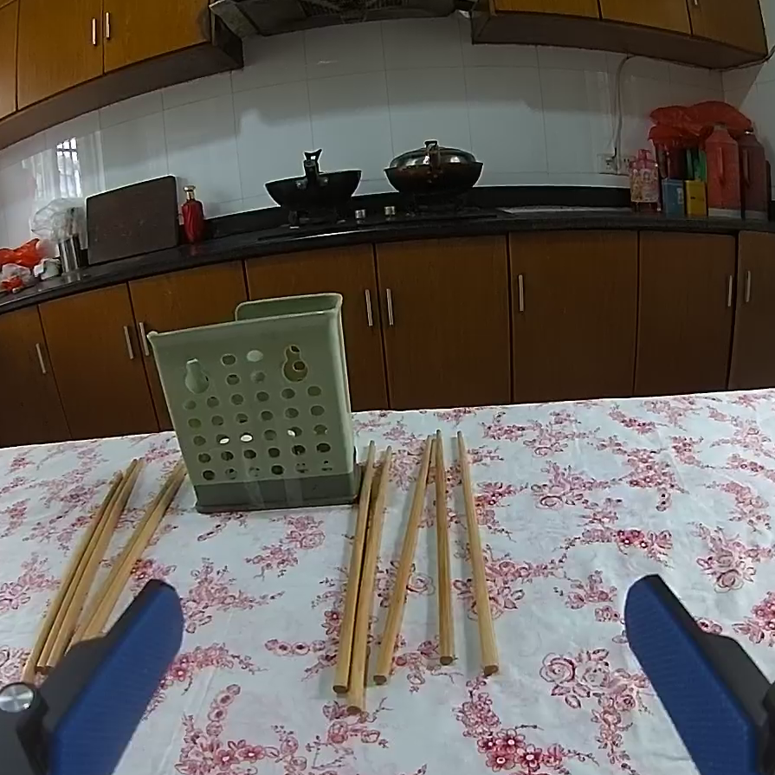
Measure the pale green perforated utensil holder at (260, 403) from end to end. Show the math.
Actual span ≈ 15.3 cm
Opposite edges: (242, 304), (270, 509)
Span in the image = √((270 - 242)² + (509 - 304)²) = 207 px
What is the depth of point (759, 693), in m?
0.065
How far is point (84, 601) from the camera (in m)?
0.285
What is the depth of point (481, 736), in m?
0.199
